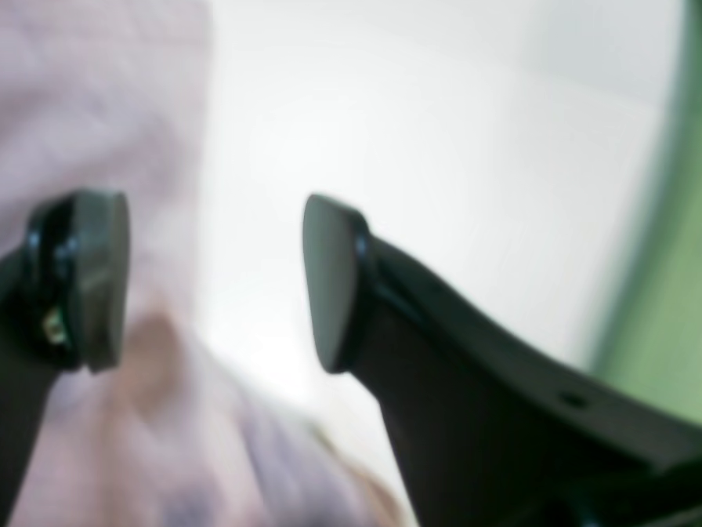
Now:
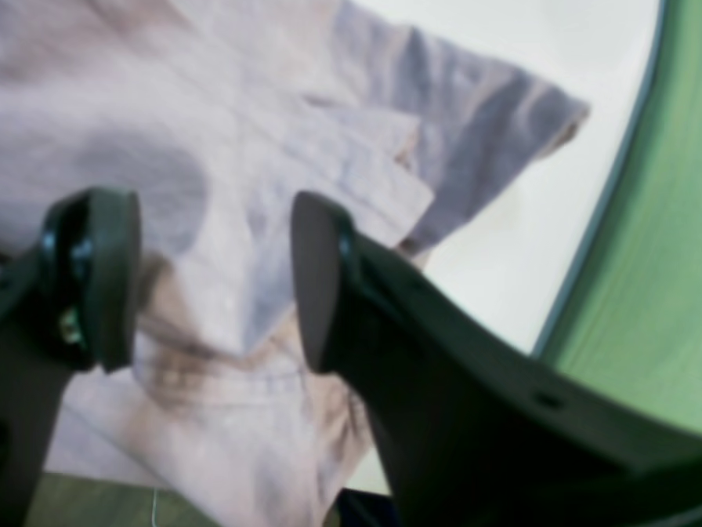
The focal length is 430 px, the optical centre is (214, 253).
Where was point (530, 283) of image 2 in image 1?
out of view
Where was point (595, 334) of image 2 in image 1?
out of view
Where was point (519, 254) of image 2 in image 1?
out of view
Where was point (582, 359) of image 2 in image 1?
out of view
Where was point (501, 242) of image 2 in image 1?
out of view
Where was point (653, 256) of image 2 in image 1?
out of view
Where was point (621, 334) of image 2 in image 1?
out of view
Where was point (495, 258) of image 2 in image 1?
out of view
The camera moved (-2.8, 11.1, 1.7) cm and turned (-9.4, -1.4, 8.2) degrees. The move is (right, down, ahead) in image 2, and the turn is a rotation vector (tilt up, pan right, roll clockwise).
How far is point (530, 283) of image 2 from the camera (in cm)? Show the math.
Same point in image 1: out of view, so can't triangulate
Estimated depth ≈ 20.2 cm
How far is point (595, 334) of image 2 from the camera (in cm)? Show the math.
Same point in image 1: out of view, so can't triangulate
Estimated depth ≈ 22.1 cm
